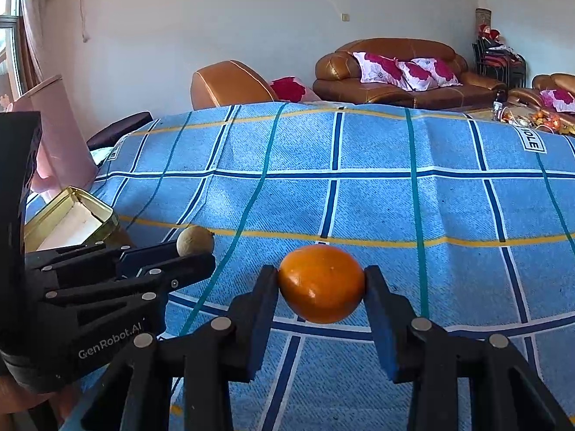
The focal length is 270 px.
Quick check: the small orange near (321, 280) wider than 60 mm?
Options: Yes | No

No

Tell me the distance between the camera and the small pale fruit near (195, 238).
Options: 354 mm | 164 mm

164 mm

